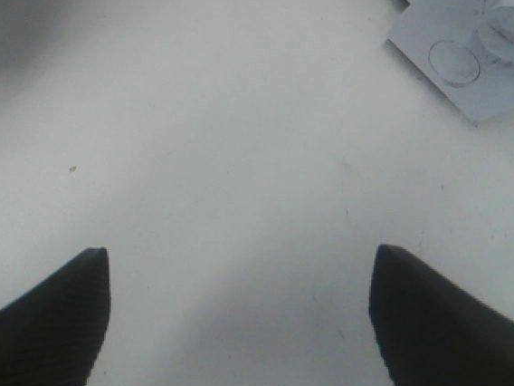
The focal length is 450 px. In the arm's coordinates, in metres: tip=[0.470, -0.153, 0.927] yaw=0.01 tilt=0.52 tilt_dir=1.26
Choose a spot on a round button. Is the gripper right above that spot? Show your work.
Round button: pixel (453, 62)
Spot straight below the gripper: (185, 242)
Error right in the image: about 0.172 m
Error up in the image: about 0.120 m
Image right, in the arm's axes = (cos(yaw), sin(yaw)) = (cos(0.01), sin(0.01)) = (1.000, 0.010)
Image up, in the arm's axes = (-sin(yaw), cos(yaw)) = (-0.010, 1.000)
Move = error right * image right + error up * image up = 0.172 * (1.000, 0.010) + 0.120 * (-0.010, 1.000) = (0.171, 0.122) m
Goal = tip + move = (0.470, -0.153) + (0.171, 0.122) = (0.641, -0.031) m
Length of the move = sqrt(0.171^2 + 0.122^2) = 0.210 m
Lined up (within 0.02 m)? 0.210 >= 0.02, so no
